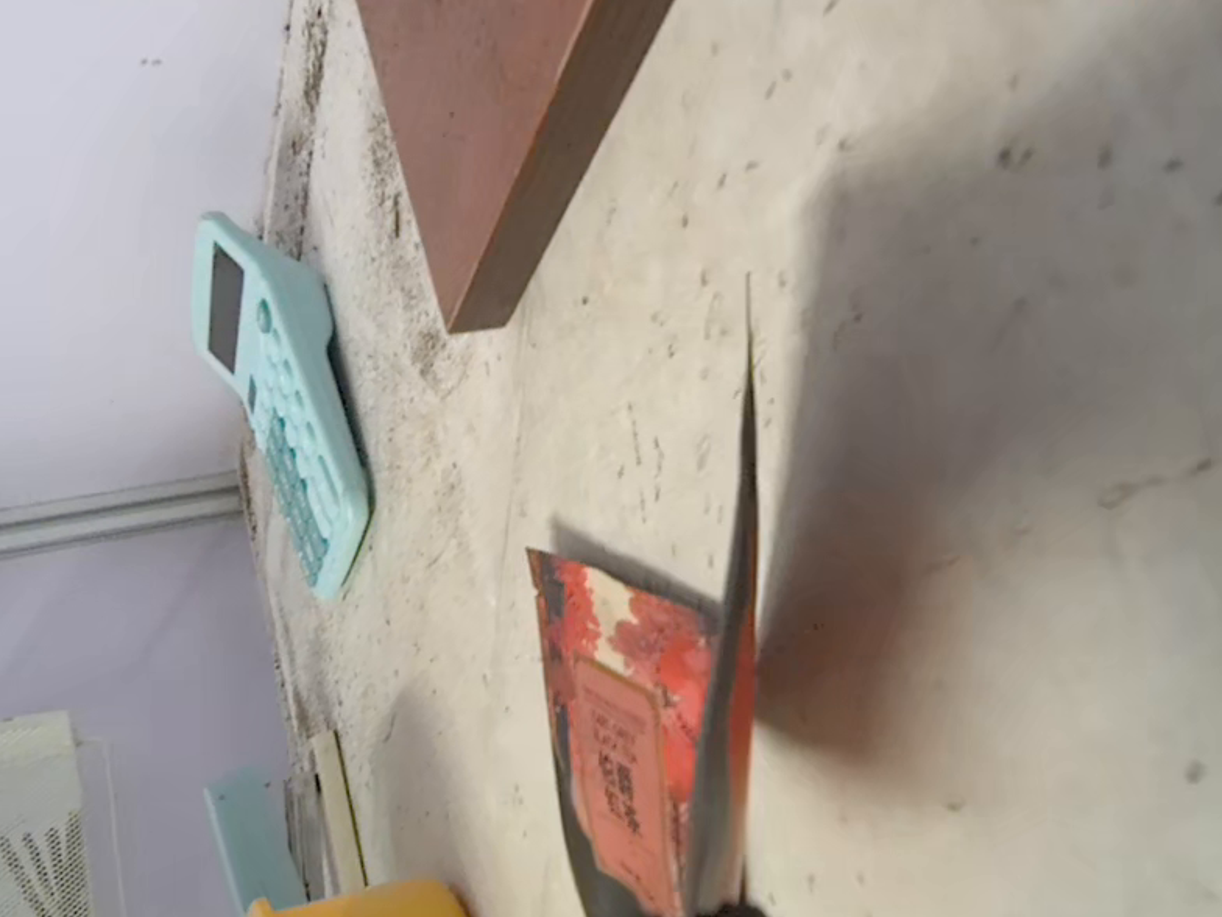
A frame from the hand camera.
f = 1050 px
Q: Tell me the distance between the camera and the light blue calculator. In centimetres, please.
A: 45 centimeters
